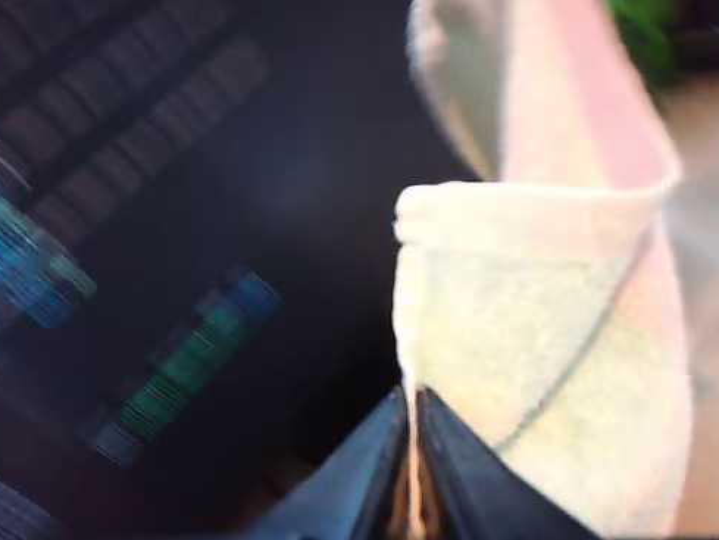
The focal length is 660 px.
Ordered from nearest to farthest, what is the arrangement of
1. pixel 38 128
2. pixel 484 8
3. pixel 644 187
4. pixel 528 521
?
pixel 528 521, pixel 644 187, pixel 484 8, pixel 38 128

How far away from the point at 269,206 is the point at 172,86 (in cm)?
7.3

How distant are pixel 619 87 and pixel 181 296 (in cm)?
22.4

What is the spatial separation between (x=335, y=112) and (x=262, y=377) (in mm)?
145

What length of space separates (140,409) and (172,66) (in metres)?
0.154

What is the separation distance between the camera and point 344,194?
0.368m

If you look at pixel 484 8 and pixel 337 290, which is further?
pixel 337 290

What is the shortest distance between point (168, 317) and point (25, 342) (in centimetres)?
5.9

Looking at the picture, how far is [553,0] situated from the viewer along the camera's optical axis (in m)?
0.156

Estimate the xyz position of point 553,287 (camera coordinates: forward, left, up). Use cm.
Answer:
(14.4, -4.2, -0.4)

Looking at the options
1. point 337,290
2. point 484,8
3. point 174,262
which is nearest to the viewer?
point 484,8

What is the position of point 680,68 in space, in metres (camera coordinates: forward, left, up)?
(0.613, -0.301, 0.189)

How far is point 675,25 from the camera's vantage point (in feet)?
1.951

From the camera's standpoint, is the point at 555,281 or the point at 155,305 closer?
the point at 555,281

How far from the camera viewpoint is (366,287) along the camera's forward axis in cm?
39.0

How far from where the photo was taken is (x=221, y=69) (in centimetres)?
30.9

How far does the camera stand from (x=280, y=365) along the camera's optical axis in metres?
0.357

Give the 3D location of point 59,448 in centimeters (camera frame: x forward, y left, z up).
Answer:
(28.8, 12.6, -7.5)

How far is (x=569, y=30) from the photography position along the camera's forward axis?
0.507ft

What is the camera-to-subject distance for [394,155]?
388 mm

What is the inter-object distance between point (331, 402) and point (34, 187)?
0.300 m

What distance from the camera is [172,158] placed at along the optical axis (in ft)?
0.988
